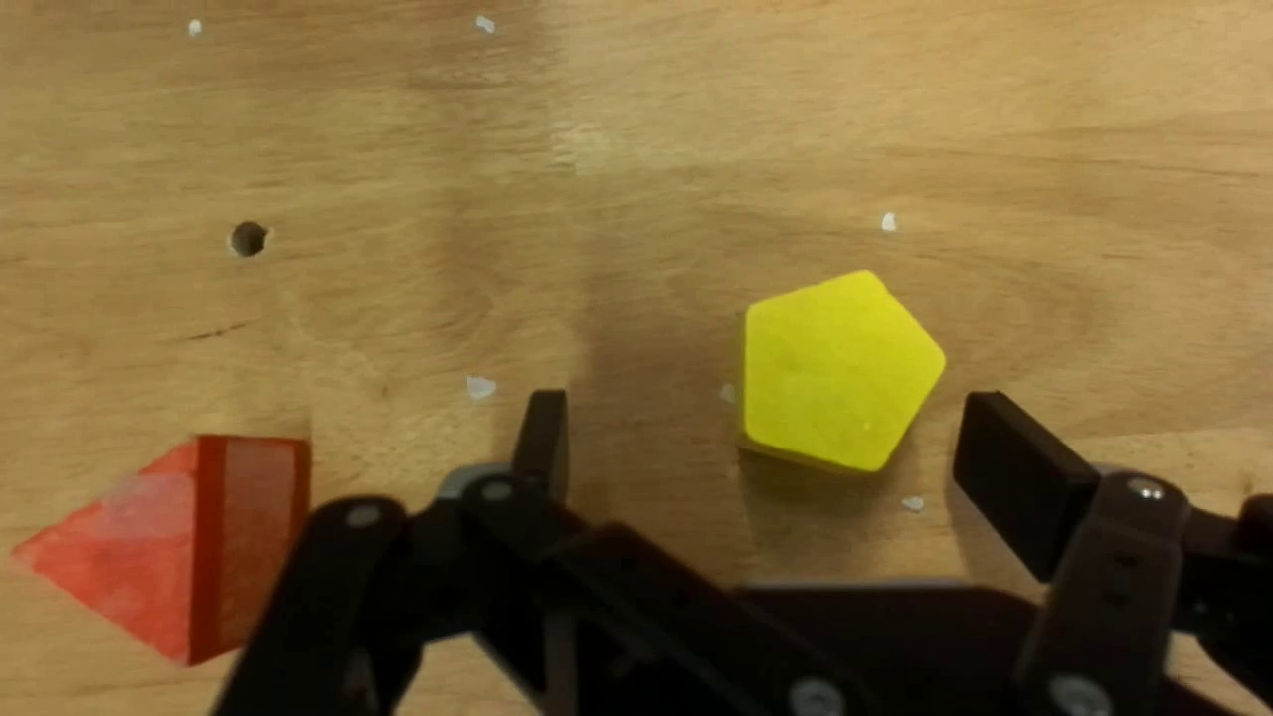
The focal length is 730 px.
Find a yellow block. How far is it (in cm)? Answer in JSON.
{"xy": [841, 374], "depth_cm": 14.1}
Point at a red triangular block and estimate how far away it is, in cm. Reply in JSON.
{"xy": [139, 552], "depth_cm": 14.7}
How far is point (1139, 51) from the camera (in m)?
0.187
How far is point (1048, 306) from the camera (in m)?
0.181
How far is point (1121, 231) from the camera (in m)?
0.182
